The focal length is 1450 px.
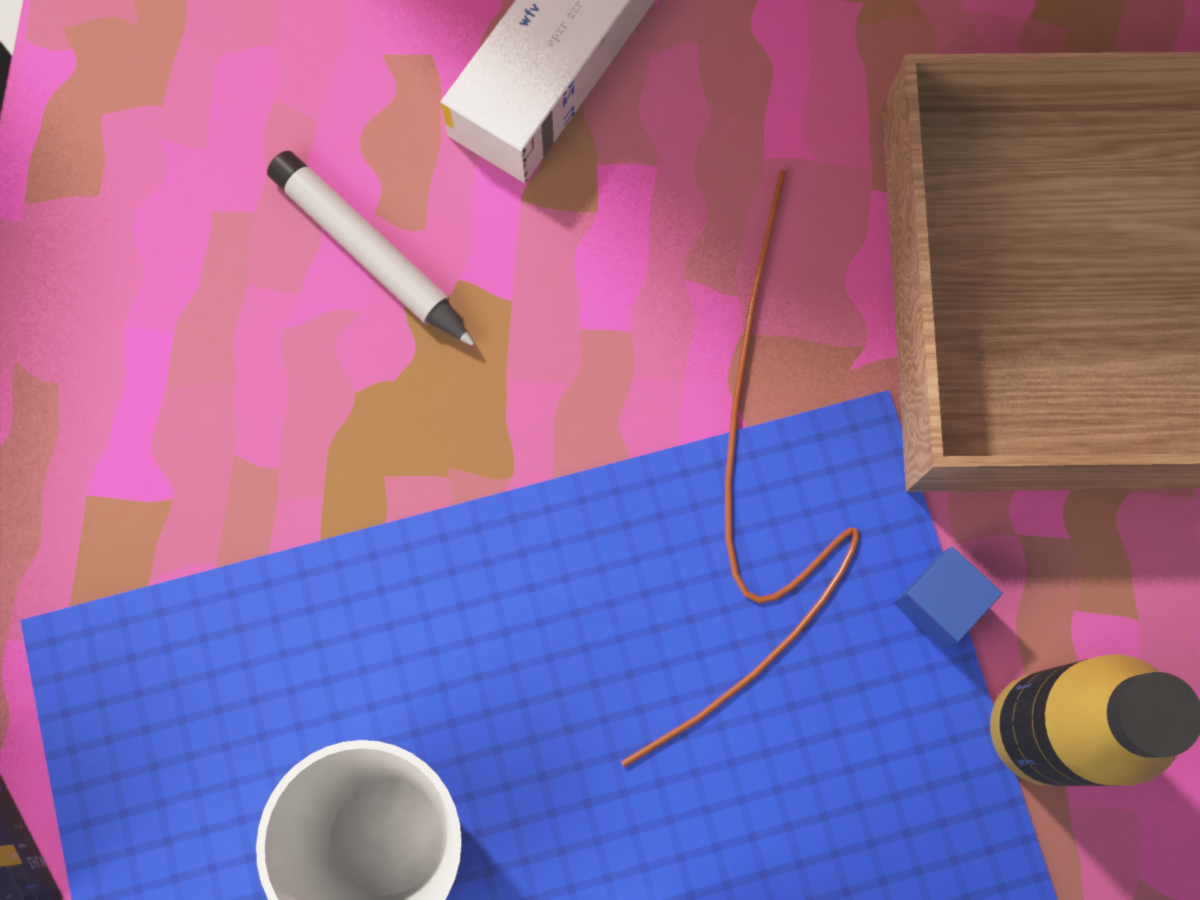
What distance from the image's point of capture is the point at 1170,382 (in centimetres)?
68.0

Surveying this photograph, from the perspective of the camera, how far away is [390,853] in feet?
2.06

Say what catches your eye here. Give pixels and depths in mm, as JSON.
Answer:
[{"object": "cup", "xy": [359, 828], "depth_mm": 629}]

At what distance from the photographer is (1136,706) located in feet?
1.70

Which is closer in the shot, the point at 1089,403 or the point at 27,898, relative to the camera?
the point at 27,898

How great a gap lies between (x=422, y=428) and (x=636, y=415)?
0.329ft

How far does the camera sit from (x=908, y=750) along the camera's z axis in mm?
643

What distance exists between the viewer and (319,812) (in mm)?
607

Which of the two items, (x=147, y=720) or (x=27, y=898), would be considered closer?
(x=27, y=898)

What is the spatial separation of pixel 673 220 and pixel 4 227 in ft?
1.06

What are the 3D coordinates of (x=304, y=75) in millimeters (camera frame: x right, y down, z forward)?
(-146, -185, 716)

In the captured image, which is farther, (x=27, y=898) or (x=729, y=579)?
(x=729, y=579)

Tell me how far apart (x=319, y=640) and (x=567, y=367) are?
17.0 cm

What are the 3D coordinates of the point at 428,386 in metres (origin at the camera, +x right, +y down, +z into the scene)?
(-0.081, -0.030, 0.681)

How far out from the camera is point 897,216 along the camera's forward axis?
681 millimetres

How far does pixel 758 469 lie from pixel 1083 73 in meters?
0.24

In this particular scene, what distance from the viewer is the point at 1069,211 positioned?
0.70m

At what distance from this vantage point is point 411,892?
0.61 meters
